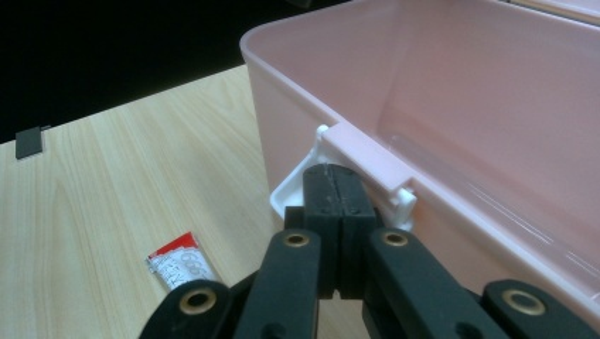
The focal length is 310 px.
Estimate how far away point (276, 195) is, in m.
0.098
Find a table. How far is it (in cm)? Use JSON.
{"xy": [120, 184], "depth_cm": 25.9}
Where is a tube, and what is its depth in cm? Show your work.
Position in the image: (181, 267)
Opposite edges: (161, 279), (204, 255)
Apparent size = √((204 - 161)² + (279 - 255)²) = 49 px
Actual size ≈ 3.0 cm
Distance from the camera = focal length × actual size / apparent size = 310 × 3.0 / 49 = 19.0 cm
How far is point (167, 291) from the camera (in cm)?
19.5
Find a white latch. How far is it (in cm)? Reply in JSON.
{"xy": [290, 194], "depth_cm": 9.7}
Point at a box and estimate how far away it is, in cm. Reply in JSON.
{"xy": [460, 120], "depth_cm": 24.0}
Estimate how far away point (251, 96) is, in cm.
34.8
